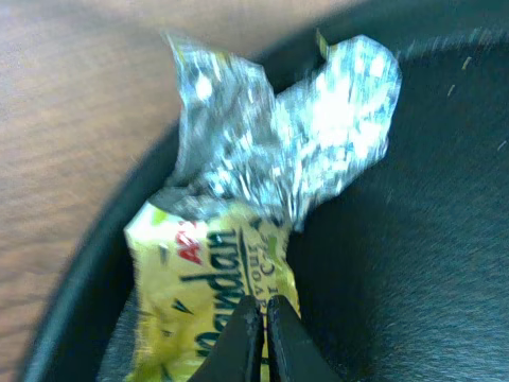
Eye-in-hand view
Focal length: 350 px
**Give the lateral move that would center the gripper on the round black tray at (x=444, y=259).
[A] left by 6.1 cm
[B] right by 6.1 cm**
[B]

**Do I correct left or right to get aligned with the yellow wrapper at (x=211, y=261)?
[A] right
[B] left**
[B]

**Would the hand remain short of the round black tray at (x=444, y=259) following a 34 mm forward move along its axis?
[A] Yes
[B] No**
[B]

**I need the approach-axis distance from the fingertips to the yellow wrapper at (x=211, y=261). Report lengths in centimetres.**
1.0 cm.

